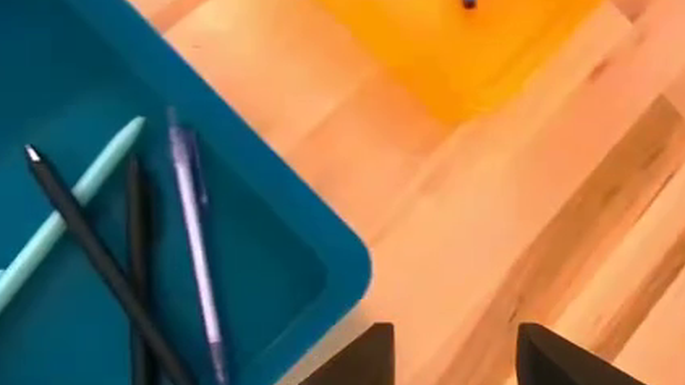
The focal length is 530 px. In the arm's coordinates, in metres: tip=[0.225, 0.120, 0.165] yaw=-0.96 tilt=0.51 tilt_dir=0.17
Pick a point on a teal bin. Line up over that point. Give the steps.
Teal bin: pixel (33, 62)
Where the gripper would land: (358, 331)
Error right in the picture ≈ -0.163 m
Error up in the picture ≈ 0.134 m
Picture right, in the arm's axes = (cos(yaw), sin(yaw)) = (cos(-0.96), sin(-0.96)) = (0.574, -0.819)
Picture up, in the arm's axes = (-sin(yaw), cos(yaw)) = (0.819, 0.574)
Move = error right × picture right + error up × picture up = -0.163 × (0.574, -0.819) + 0.134 × (0.819, 0.574) = (0.016, 0.210) m
Goal = tip + move = (0.225, 0.120) + (0.016, 0.210) = (0.241, 0.330) m
Distance to move = √(0.016² + 0.210²) = 0.211 m
Lined up before moving (within 0.02 m)? 0.211 ≥ 0.02, so no
